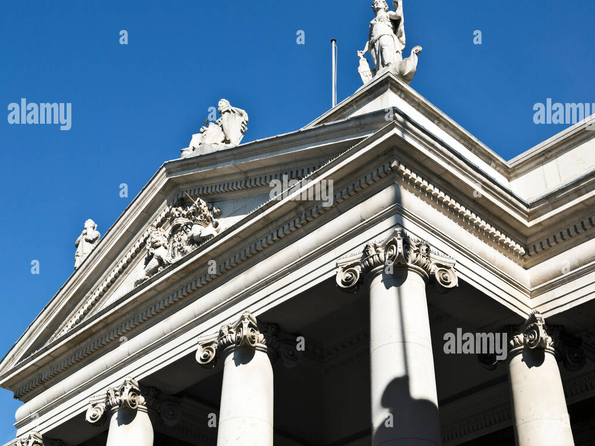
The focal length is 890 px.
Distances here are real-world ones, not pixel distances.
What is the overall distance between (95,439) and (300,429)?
6.02 m

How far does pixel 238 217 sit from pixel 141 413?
5.42 m

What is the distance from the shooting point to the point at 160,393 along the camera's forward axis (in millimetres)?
22412

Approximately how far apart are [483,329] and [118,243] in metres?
10.8

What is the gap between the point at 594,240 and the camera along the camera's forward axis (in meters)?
19.3

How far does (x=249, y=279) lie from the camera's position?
20.4 metres

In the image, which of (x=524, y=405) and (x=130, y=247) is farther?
(x=130, y=247)

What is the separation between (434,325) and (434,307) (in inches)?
68.0

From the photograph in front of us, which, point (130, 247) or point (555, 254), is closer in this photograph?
point (555, 254)

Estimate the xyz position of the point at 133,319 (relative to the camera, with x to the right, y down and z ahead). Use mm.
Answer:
(-4274, 2521, 23219)

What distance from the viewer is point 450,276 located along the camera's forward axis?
17.8 m

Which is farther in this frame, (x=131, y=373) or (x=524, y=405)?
(x=131, y=373)

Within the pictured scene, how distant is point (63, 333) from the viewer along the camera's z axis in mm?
25905

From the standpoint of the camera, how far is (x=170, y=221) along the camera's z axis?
23874 mm

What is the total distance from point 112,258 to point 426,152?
11122 millimetres

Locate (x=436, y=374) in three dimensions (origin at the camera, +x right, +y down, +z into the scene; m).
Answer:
(3.76, 4.11, 24.11)

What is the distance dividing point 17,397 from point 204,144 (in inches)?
388

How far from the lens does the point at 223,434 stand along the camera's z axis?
1867 centimetres

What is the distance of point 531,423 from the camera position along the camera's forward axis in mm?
18188

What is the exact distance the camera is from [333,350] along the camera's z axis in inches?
956

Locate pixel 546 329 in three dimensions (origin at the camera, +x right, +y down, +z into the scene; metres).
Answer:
(5.47, 2.33, 19.50)
